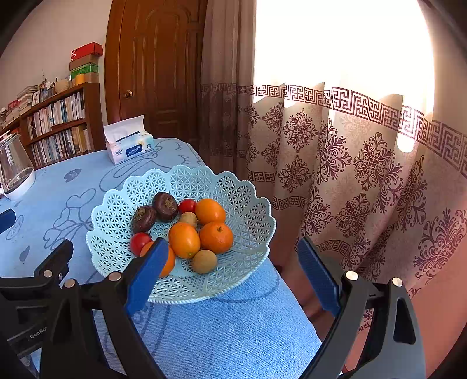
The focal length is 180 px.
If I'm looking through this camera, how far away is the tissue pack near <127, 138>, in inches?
16.1
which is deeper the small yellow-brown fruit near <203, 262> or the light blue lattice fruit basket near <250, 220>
light blue lattice fruit basket
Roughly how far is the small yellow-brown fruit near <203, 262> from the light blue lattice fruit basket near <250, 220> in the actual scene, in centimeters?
8.2
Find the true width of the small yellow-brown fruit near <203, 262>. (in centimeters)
2.7
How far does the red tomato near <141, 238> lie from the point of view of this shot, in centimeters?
18.3
